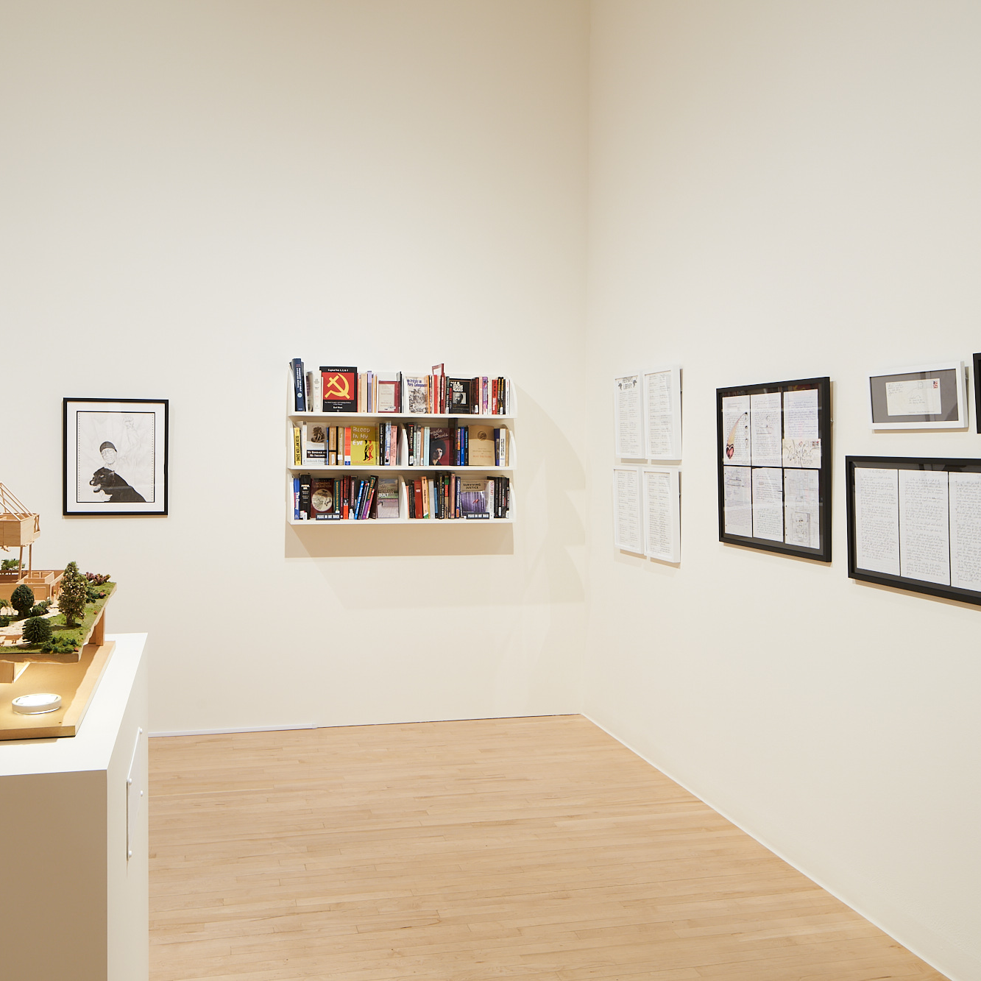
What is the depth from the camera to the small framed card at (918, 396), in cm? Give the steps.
Edges: (869, 395), (966, 396)
True size across the view ~ 29.1 cm
Apparent size = sqrt((966 - 869)**2 + (396 - 395)**2) = 97 px
Focal length ~ 830 px
Depth = focal length * true size / apparent size = 830 * 29.1 / 97 = 249.0 cm
